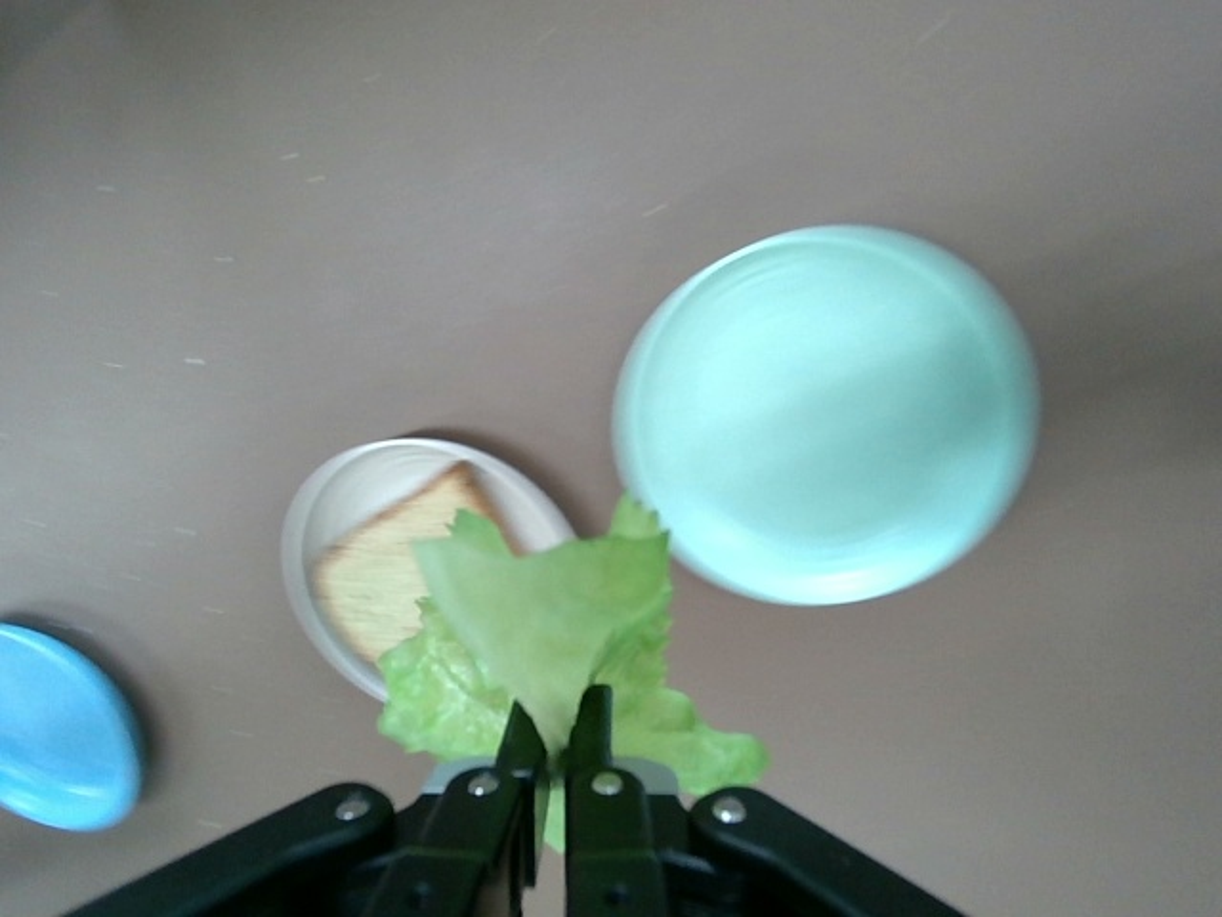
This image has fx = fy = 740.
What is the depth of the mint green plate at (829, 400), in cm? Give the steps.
Actual span: about 19.7 cm
Opposite edges: (720, 262), (941, 569)
Span in the image = sqrt((941 - 720)^2 + (569 - 262)^2) = 378 px
Depth = focal length * actual span / span in the image = 740 * 19.7 / 378 = 38.6 cm
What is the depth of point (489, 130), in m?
0.39
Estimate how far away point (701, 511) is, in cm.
42.2
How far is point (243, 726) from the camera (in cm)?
57.6
